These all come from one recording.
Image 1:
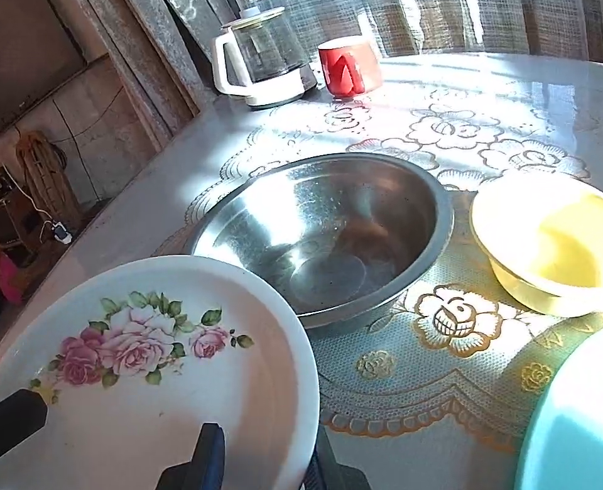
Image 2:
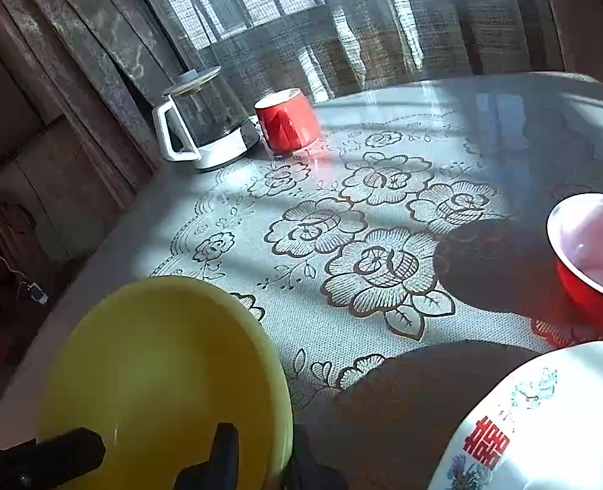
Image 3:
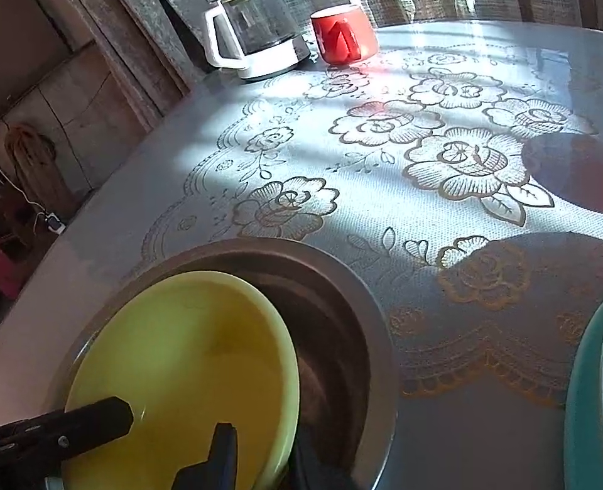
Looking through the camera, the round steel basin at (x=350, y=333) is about 146 mm away.
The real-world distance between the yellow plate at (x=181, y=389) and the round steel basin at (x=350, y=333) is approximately 77 mm.
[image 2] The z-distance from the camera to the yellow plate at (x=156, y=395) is 151 mm.
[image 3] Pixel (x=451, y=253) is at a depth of 222 mm.
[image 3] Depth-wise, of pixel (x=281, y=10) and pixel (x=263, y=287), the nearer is pixel (x=263, y=287).
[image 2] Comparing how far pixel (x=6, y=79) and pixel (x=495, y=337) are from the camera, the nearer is pixel (x=495, y=337).
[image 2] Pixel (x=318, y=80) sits 1053 mm from the camera.
